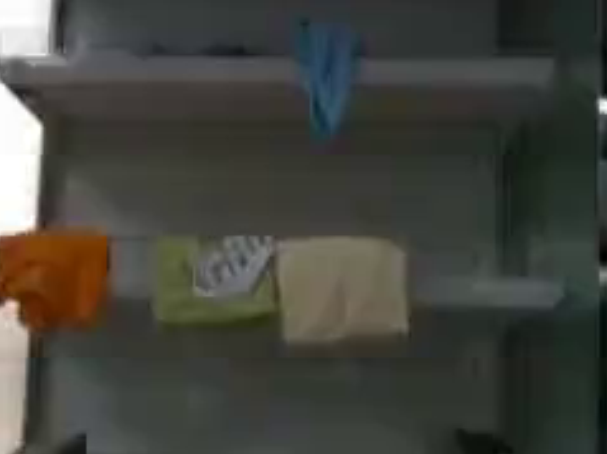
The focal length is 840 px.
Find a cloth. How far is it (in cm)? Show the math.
Pixel: (344, 275)
Opposite edges: (280, 291), (405, 291)
Size in pixels = 405 - 280 = 125 px
True size ≈ 18.4 cm
Distance from the camera = focal length · true size / size in pixels = 840 · 18.4 / 125 = 123.6 cm
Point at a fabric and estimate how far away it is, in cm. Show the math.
Pixel: (52, 265)
Opposite edges: (48, 232), (48, 330)
Size in pixels = 330 - 232 = 98 px
True size ≈ 15.2 cm
Distance from the camera = focal length · true size / size in pixels = 840 · 15.2 / 98 = 130.3 cm
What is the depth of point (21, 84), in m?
1.413
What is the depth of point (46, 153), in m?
1.706
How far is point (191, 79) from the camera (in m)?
1.361
